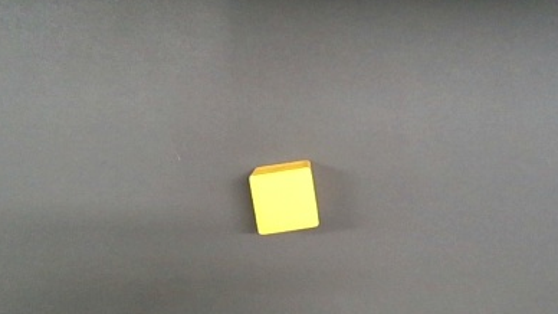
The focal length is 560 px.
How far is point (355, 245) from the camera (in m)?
0.506
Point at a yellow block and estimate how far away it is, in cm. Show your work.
Location: (282, 192)
Edge pixels: (278, 165), (289, 230)
Size in the image = √((289 - 278)² + (230 - 165)²) = 66 px
True size ≈ 5.4 cm
Depth = focal length · true size / size in the image = 560 · 5.4 / 66 = 45.8 cm
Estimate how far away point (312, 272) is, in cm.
51.0
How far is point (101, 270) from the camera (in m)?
0.515
